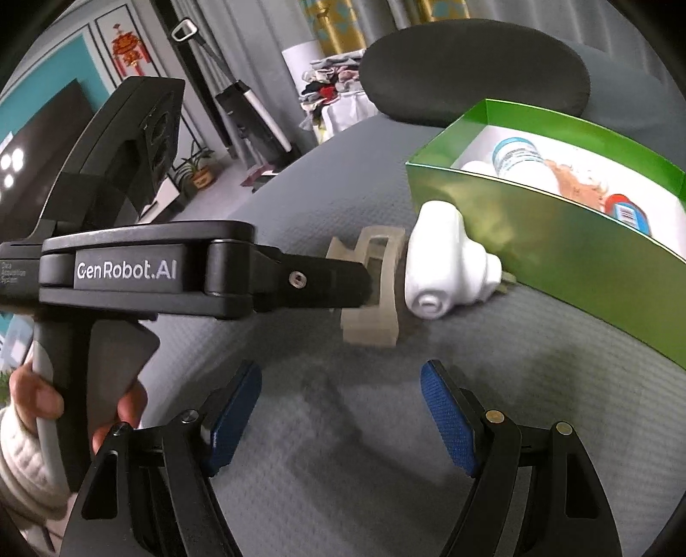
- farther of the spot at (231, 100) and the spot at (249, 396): The spot at (231, 100)
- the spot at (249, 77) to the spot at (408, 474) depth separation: 98.6 cm
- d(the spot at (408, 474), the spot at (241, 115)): 132.3 cm
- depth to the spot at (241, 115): 94.4 cm
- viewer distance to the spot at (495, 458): 5.2 cm
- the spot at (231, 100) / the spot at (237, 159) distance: 135.5 cm
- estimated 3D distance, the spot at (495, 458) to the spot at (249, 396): 8.9 cm
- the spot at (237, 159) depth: 208.1 cm
